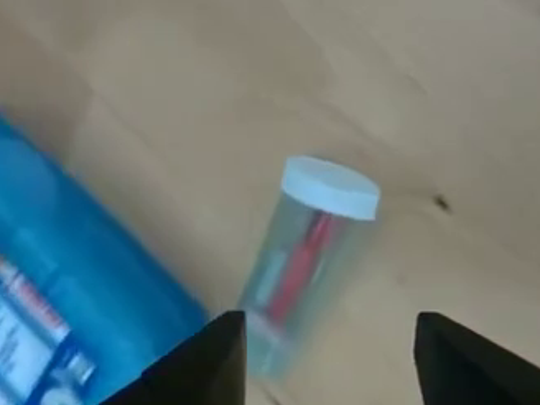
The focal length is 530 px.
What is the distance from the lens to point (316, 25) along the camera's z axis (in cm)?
19.8

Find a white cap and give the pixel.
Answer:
(330, 190)

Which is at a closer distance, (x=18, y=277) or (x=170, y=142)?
(x=18, y=277)

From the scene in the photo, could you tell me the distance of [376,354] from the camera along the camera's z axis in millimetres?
189

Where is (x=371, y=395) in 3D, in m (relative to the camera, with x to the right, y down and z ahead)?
(0.037, 0.071, 0.190)

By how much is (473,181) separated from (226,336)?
0.387 feet

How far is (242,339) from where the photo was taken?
93mm

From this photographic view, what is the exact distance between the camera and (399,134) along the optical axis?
7.33 inches

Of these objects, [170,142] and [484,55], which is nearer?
[484,55]

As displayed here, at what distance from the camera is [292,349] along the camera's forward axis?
0.199m

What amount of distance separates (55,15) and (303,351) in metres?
0.187

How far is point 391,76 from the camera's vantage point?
0.614 ft

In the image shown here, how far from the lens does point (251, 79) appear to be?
20.9cm

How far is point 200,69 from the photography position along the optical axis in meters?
0.219

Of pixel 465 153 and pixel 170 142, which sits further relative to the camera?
pixel 170 142

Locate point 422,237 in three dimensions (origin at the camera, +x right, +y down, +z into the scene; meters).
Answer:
(0.053, 0.012, 0.183)

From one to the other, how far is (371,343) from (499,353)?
0.109 metres

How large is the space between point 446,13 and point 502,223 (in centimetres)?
7.1
